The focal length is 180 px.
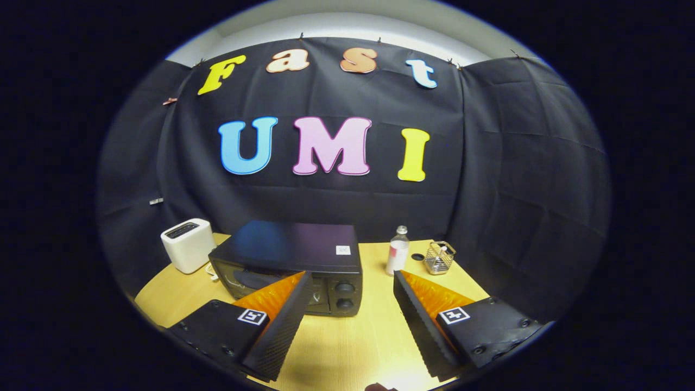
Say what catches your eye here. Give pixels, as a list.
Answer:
- closed toaster oven (291,266)

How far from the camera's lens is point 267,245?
342 millimetres

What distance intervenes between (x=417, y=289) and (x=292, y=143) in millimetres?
844

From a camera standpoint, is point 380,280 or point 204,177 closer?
point 380,280

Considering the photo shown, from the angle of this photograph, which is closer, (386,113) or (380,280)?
(380,280)

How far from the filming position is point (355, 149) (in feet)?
2.741

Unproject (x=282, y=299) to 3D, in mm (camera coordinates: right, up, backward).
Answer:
(-45, -71, -91)

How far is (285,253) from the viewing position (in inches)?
12.61

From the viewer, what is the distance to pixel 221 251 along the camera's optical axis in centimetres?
28.6

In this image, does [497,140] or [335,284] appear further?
[497,140]

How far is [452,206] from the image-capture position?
3.366 ft

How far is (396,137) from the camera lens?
2.804 ft

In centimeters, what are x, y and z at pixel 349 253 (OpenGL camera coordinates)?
(-0.5, -11.5, -33.6)

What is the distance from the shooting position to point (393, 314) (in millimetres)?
334

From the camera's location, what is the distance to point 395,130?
2.767ft

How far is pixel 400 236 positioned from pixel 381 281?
166mm

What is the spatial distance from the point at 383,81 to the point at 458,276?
3.661 ft

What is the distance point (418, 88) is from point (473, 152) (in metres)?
0.564
